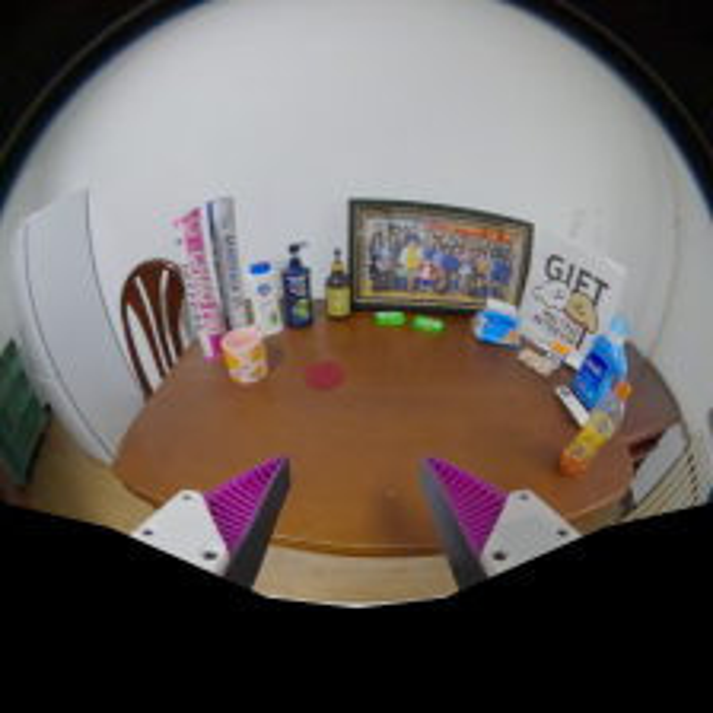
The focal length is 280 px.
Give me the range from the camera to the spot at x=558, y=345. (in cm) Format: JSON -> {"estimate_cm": 67.7}
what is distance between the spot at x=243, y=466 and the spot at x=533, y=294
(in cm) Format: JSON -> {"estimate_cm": 88.0}
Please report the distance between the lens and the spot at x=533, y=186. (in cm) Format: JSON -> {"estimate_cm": 68.8}
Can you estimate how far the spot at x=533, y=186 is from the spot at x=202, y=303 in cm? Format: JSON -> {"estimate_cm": 109.7}
